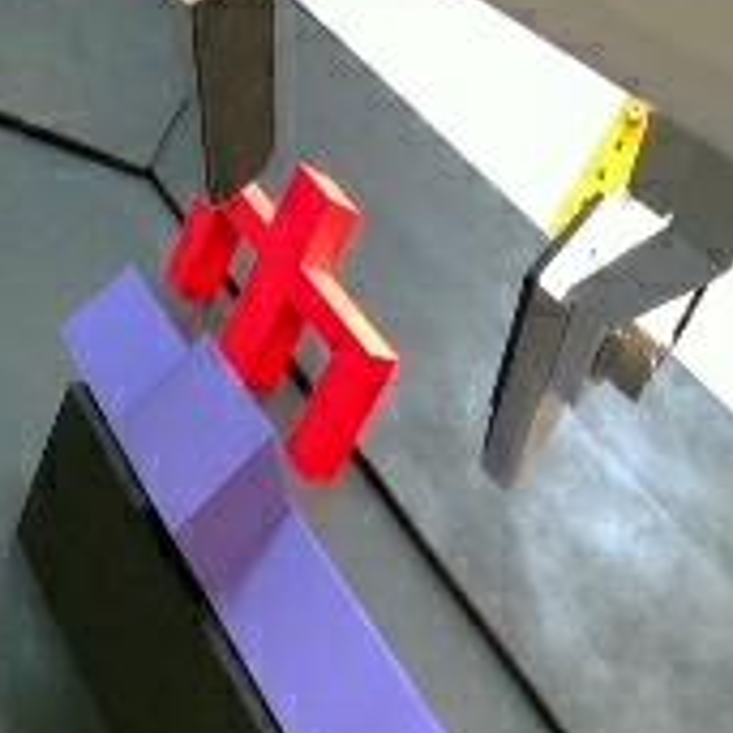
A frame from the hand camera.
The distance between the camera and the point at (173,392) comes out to 16.6 cm.
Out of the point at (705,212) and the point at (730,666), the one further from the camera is the point at (730,666).
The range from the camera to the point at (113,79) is 50.3 cm.
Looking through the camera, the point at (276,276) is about 39.1 cm away.
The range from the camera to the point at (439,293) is 47.8 cm.
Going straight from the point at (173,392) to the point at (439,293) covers 33.1 cm.
